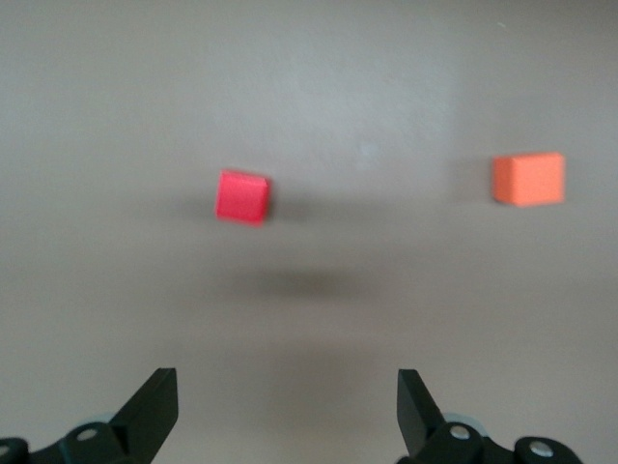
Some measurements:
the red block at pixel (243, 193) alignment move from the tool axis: left 62 millimeters, then up 86 millimeters
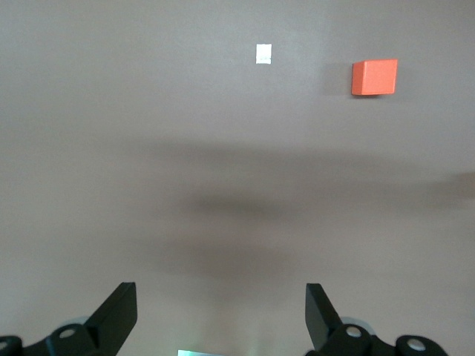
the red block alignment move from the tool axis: right 211 millimeters, then up 199 millimeters
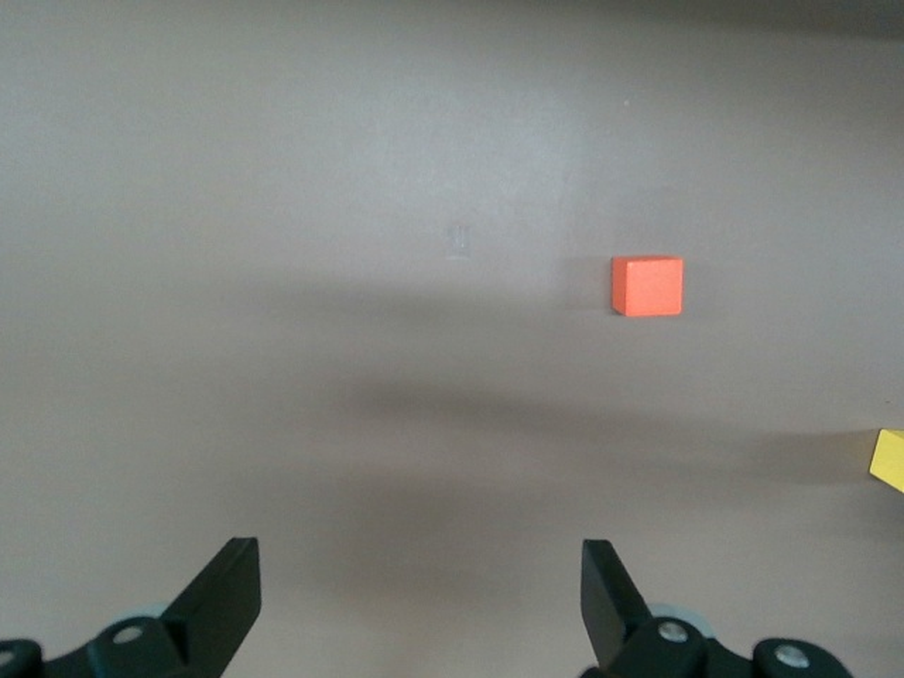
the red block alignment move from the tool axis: right 179 millimeters, then up 89 millimeters
